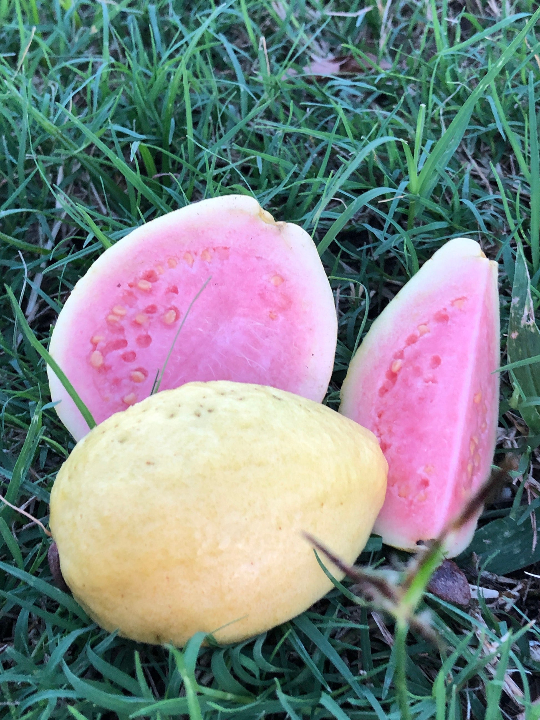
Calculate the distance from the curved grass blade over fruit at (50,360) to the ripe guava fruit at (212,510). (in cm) 6.5 centimetres
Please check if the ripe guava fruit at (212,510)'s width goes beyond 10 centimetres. No
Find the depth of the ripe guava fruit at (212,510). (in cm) 16.2 centimetres
